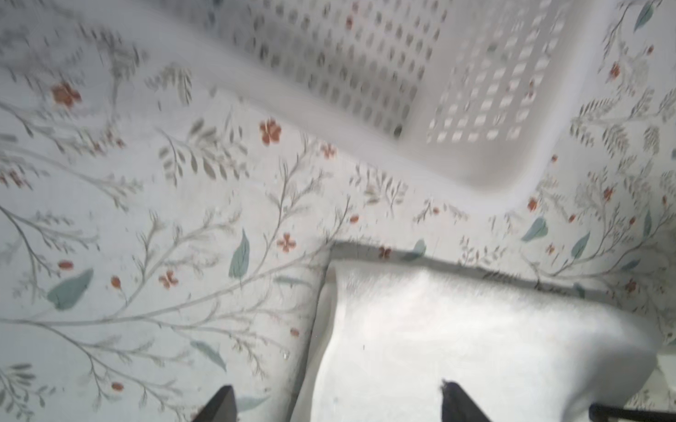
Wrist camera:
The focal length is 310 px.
How far into the scene is the spot at <433, 220>, counting from the camera, in mm? Answer: 273 mm.
Which is further into the scene, the white towel at <446, 331> or the spot at <67, 404>? Answer: The white towel at <446, 331>.
camera to the spot at <5, 252> distance pls
Report lengths in mm. Answer: 196 mm.
Of the two, the spot at <380, 198> and the spot at <492, 401>, which is closest to the camera? Answer: The spot at <380, 198>.
Tell me the distance from the viewpoint to the spot at <587, 195>. Report lengths in mm. Answer: 315 mm.
What's the z-distance of the spot at <656, 272> from the camera, in mm? Answer: 348 mm.
